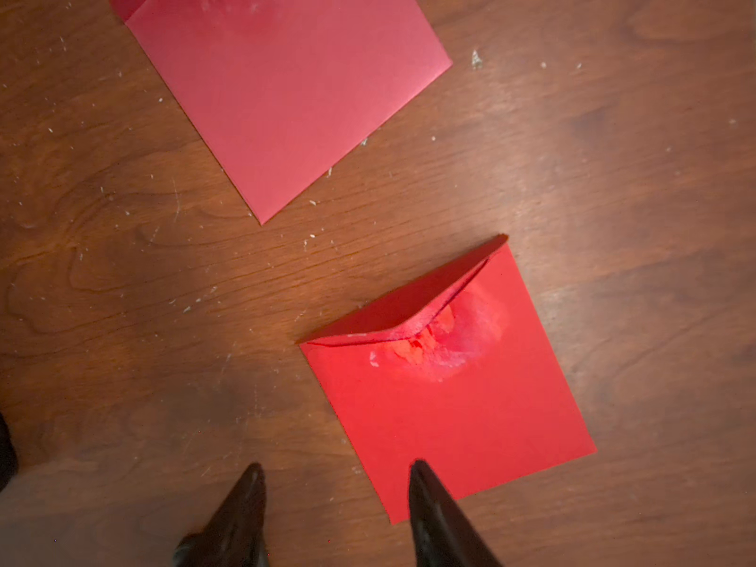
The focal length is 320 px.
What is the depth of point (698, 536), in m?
0.166
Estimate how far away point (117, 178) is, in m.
0.171
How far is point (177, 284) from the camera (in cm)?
17.7
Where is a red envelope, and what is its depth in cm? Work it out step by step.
Location: (437, 369)
Edge pixels: (344, 429), (549, 343)
Size in the image = √((549 − 344)² + (429 − 343)²) = 222 px
True size ≈ 11.4 cm
Distance from the camera = focal length × true size ÷ size in the image = 320 × 11.4 ÷ 222 = 16.4 cm
